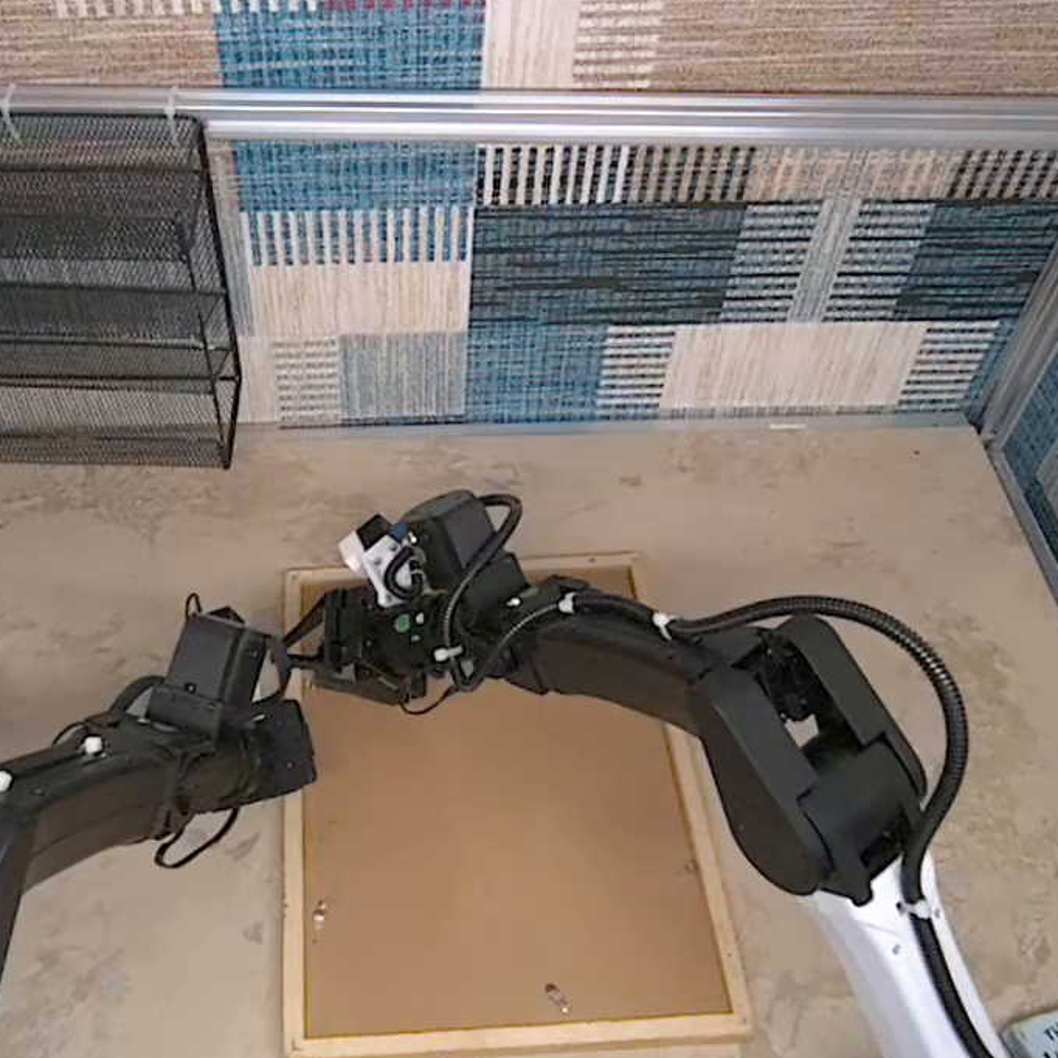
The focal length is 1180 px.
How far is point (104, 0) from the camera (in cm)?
91.2
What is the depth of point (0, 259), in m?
1.104
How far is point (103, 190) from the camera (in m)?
1.040
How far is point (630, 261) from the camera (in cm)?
112.4
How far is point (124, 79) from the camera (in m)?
0.963
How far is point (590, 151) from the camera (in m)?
1.037
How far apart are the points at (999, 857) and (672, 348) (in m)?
0.565
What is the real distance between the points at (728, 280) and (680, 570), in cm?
29.0
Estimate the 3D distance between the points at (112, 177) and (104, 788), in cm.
62.4
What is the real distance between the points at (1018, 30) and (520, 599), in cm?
62.7
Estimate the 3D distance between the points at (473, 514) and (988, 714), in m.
0.514
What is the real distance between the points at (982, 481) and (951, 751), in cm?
72.9
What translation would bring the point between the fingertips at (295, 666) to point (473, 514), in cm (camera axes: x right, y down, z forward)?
14.1, -12.5, -14.0
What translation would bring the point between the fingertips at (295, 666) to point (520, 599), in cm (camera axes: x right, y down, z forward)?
17.2, -6.4, -16.6
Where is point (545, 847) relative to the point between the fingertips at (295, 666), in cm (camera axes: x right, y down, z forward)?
20.3, 13.8, -6.3
